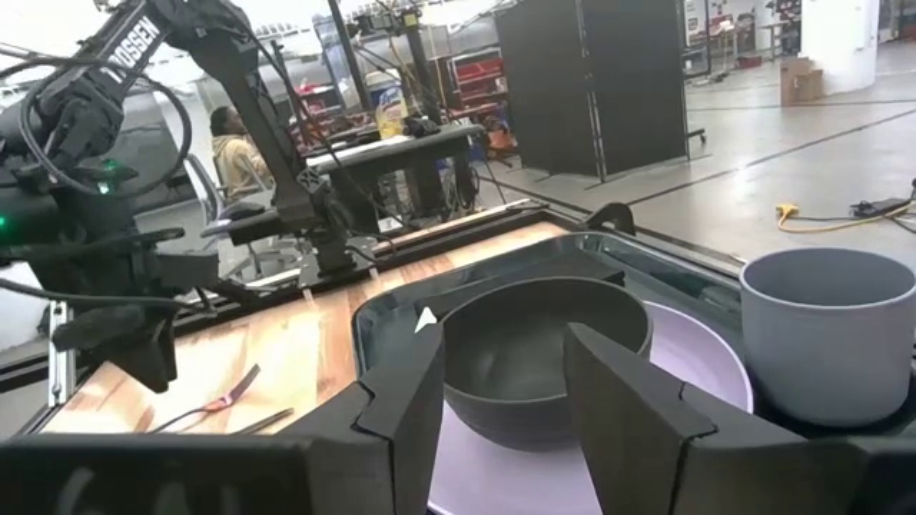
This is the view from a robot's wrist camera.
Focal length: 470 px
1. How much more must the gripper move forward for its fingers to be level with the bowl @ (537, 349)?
0.225m forward.
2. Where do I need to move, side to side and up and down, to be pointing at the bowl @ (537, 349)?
Roughly 0.051m right and 0.141m down.
